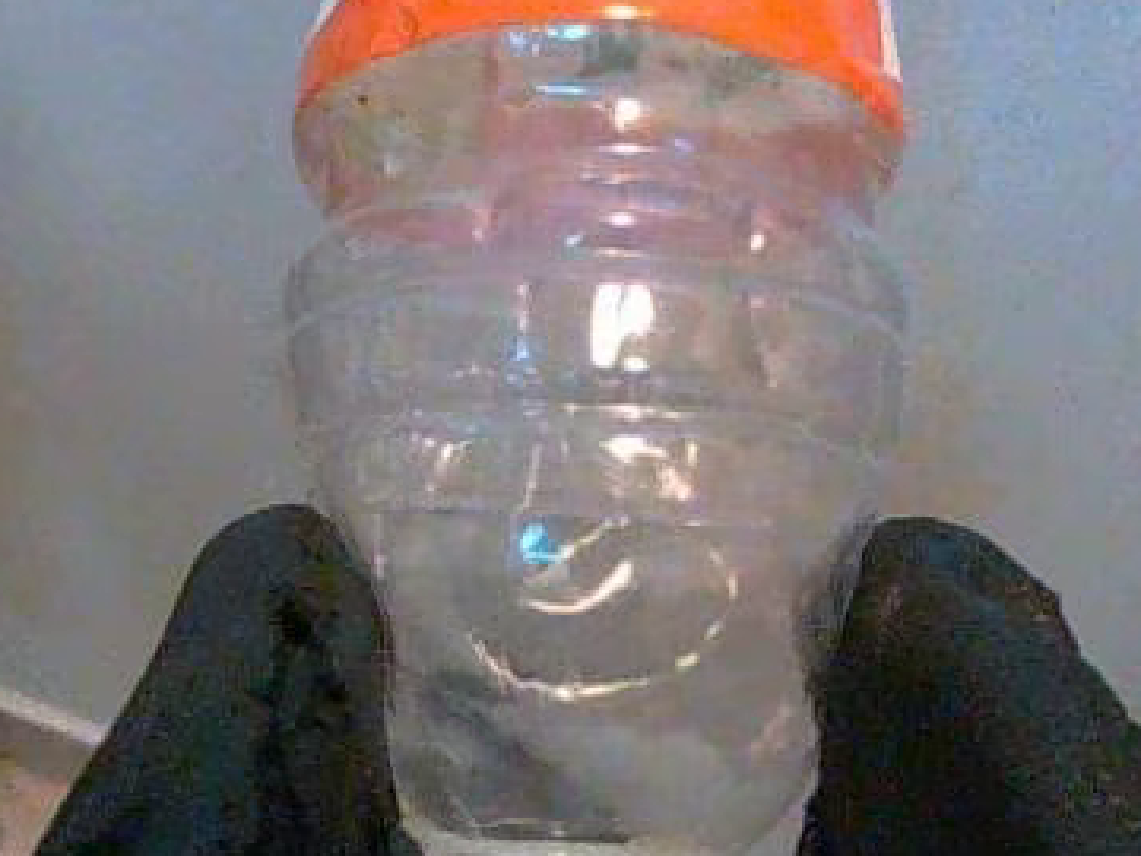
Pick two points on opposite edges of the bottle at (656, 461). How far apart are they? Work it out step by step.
Physical size ≈ 4.4 cm
Edges: (312, 461), (882, 461)
Size in the image = 882 − 312 = 570 px
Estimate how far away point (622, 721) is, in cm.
9.0
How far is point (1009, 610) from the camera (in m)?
0.080
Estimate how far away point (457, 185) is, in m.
0.094
